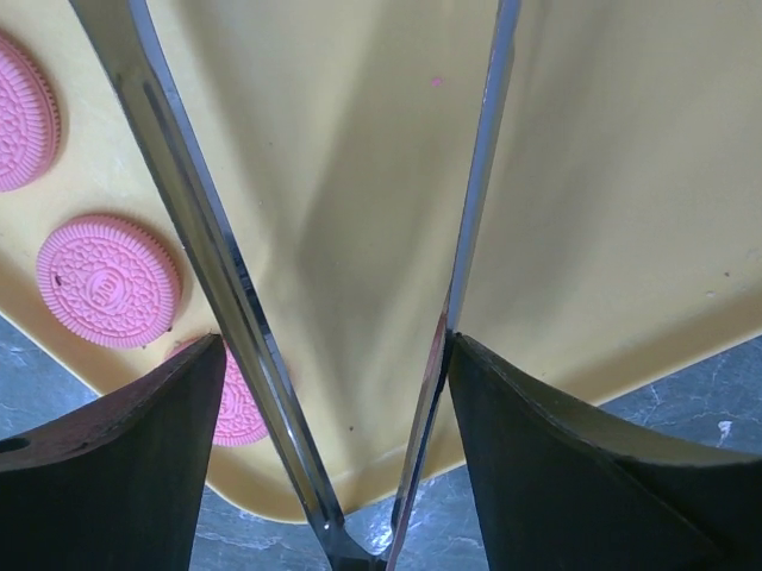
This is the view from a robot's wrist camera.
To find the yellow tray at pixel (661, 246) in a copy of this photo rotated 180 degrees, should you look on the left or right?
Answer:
Left.
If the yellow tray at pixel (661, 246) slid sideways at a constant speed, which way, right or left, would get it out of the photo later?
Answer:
Left.
